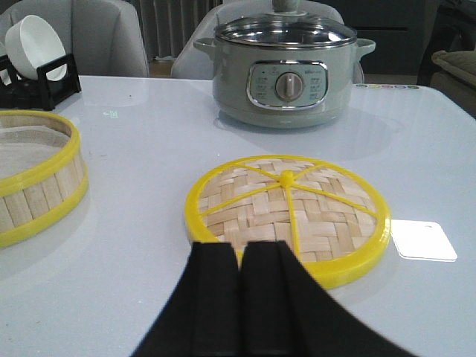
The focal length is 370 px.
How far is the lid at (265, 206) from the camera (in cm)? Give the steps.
True size ≈ 21.5 cm
Edge pixels: (193, 185), (388, 243)
Apparent size = sqrt((388 - 193)^2 + (243 - 185)^2) = 203 px
Distance = focal length * true size / apparent size = 370 * 21.5 / 203 = 39.2 cm
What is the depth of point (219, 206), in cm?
38.1
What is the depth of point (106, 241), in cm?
37.0
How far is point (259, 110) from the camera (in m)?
0.569
